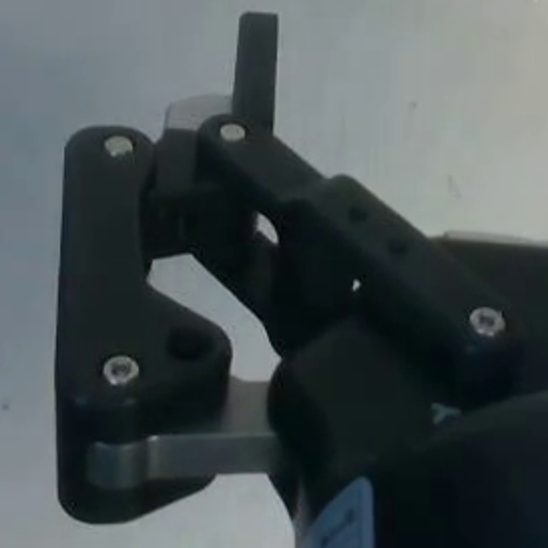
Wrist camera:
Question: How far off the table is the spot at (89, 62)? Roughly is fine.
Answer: around 0 cm

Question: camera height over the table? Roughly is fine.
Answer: around 33 cm

